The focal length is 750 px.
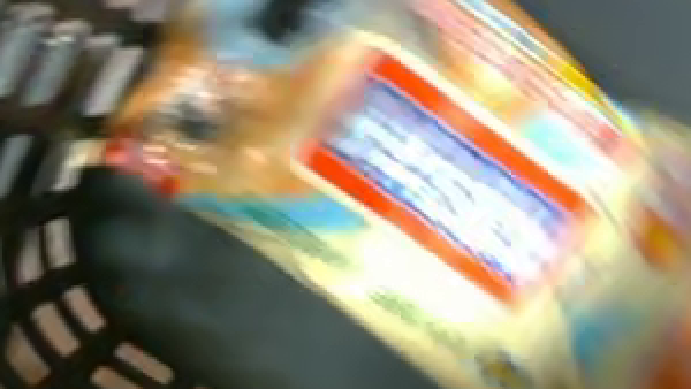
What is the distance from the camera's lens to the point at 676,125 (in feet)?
0.923

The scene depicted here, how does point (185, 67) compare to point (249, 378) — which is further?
point (249, 378)

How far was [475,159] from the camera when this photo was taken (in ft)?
0.825

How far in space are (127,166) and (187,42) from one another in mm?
44

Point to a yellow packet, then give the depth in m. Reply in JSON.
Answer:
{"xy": [450, 210], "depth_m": 0.251}

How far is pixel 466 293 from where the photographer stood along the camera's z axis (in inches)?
10.10

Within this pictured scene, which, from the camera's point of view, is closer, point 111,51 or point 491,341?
point 111,51

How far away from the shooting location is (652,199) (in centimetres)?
26.9

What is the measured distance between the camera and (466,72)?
0.817 feet

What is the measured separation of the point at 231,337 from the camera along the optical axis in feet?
0.904

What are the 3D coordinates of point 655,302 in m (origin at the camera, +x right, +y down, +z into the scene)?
(0.111, 0.039, 0.273)

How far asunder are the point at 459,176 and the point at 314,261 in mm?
56

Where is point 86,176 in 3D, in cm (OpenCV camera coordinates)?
(-9.3, -0.6, 26.4)

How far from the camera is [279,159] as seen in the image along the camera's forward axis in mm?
240

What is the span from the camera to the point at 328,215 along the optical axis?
24.3 cm

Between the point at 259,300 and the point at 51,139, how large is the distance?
0.315 feet
